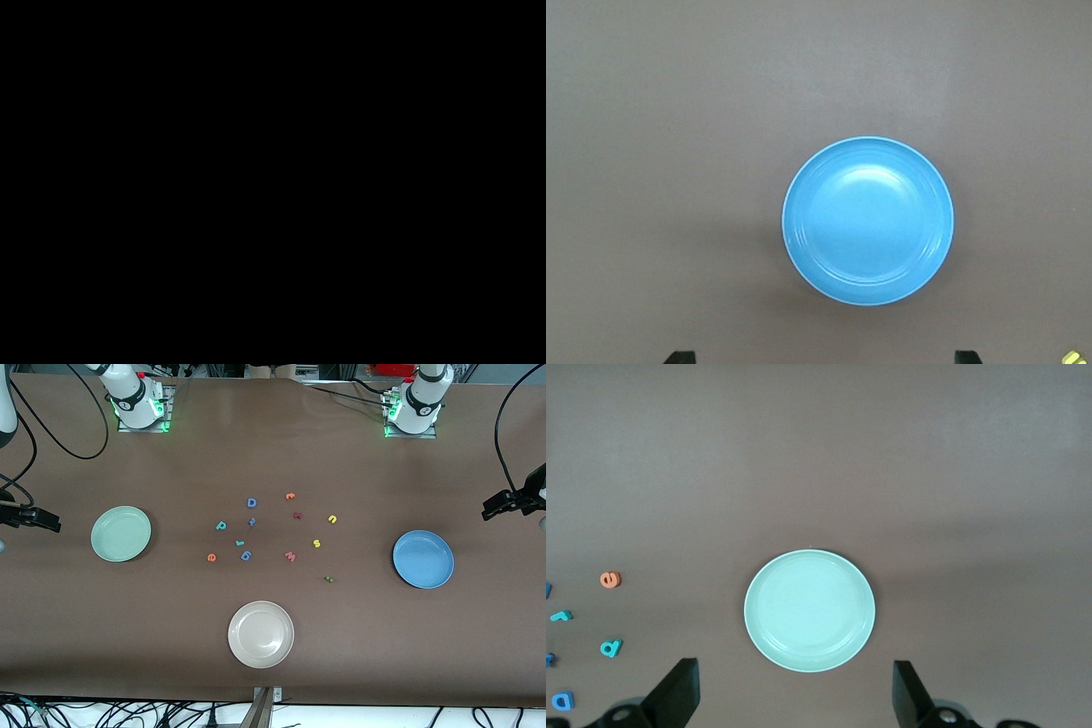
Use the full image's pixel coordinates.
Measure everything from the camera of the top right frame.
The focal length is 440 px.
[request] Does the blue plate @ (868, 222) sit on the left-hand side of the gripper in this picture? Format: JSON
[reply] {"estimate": false}
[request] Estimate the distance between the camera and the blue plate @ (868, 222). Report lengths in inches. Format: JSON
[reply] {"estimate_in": 20.5}
